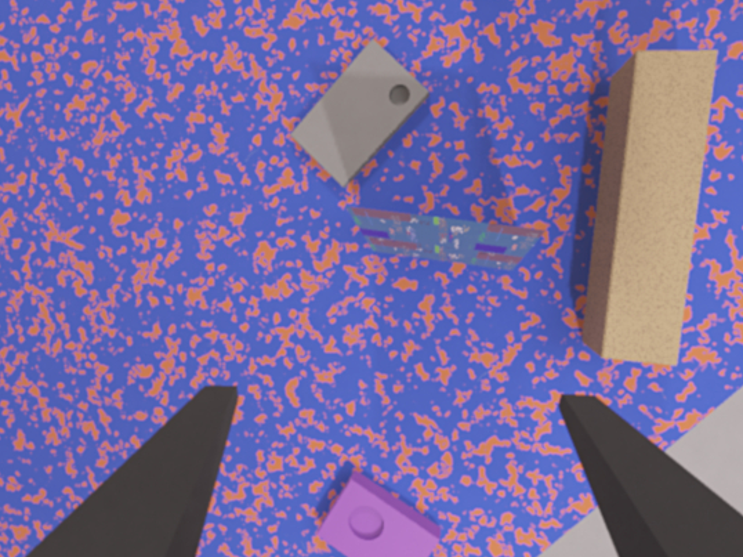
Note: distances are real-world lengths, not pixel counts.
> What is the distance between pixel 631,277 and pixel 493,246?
about 6.9 cm
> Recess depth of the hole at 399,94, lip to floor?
about 0.7 cm
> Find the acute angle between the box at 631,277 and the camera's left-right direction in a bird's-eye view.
about 86°
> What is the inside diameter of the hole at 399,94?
about 1.2 cm
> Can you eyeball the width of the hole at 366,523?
about 2.3 cm
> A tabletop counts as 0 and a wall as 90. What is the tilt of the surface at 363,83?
about 0°
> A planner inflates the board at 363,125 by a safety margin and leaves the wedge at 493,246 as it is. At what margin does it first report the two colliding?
about 2.7 cm
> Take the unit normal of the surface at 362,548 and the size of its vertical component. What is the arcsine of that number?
about 89°
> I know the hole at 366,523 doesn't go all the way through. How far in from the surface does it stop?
about 0.4 cm
